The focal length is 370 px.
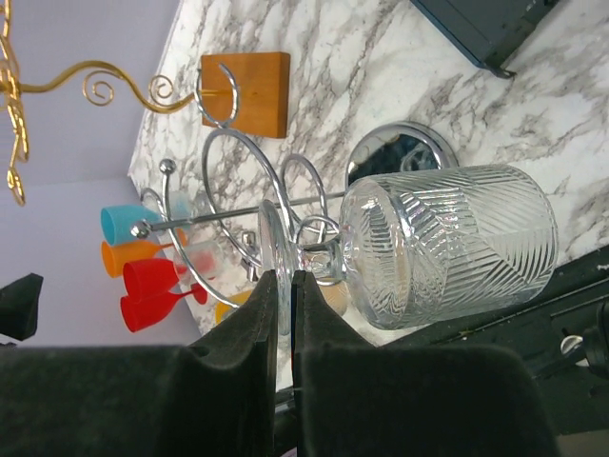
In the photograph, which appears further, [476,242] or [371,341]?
[371,341]

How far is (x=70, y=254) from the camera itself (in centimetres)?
91.4

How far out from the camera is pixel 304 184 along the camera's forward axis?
0.57 meters

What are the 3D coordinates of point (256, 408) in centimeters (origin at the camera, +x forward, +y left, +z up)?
(7.6, 1.0, -3.6)

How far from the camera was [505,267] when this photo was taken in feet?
0.48

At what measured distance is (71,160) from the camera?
943 mm

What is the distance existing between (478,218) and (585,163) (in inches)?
9.88

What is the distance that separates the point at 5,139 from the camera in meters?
0.80

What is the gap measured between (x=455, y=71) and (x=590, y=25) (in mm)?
112

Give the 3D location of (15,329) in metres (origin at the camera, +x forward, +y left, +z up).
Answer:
(0.399, 0.316, -0.107)

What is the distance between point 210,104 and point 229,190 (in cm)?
15.9

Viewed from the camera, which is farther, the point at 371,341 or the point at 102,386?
the point at 371,341

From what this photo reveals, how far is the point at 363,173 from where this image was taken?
45.9cm

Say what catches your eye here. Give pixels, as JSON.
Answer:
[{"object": "clear ribbed wine glass", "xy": [447, 243]}]

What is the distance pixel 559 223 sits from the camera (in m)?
0.34

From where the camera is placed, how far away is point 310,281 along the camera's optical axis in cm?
13.1

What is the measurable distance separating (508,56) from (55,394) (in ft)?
1.35

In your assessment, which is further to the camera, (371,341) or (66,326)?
(66,326)
